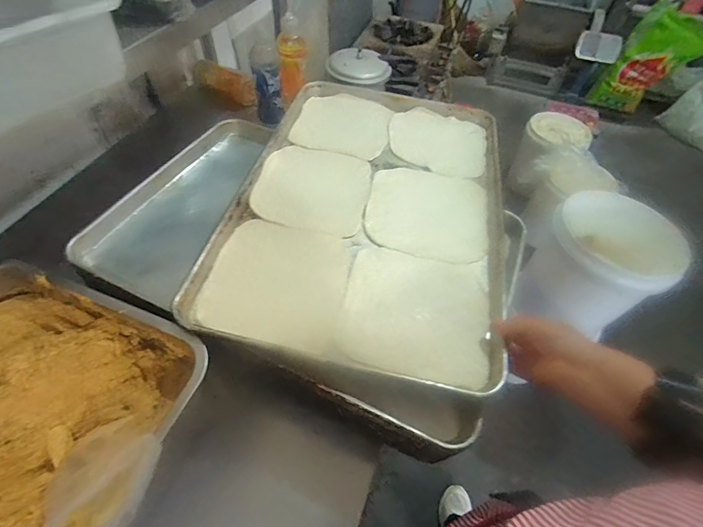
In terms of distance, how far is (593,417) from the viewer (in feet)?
1.208

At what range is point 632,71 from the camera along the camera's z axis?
2.003 m

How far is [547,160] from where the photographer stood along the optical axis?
1567mm

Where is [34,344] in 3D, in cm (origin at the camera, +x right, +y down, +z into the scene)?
(-37.8, 9.7, 43.9)

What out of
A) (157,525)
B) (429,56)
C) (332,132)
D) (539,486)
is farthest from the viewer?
(429,56)

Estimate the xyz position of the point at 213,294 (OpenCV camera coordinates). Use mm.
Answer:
(-179, 40, 479)

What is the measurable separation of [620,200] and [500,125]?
3.986ft

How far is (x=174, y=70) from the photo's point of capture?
1003 millimetres

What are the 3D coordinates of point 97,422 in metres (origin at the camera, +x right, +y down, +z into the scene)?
(-0.279, 0.175, 0.404)

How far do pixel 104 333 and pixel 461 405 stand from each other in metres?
0.442

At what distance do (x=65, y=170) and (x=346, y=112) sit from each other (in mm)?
626

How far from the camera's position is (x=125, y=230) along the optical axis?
0.577m

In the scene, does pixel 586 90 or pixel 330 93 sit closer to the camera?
pixel 330 93

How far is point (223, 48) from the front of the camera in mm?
1225

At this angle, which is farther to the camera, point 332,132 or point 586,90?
point 586,90

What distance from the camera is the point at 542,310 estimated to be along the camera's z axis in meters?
1.067

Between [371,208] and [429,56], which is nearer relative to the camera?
[371,208]

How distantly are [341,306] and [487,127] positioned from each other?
0.497 m

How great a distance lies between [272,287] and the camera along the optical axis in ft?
1.643

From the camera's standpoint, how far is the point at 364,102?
2.484 feet

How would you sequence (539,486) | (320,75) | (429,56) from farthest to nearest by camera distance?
(429,56) → (320,75) → (539,486)

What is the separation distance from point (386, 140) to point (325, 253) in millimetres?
289

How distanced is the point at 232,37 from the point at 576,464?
1667mm
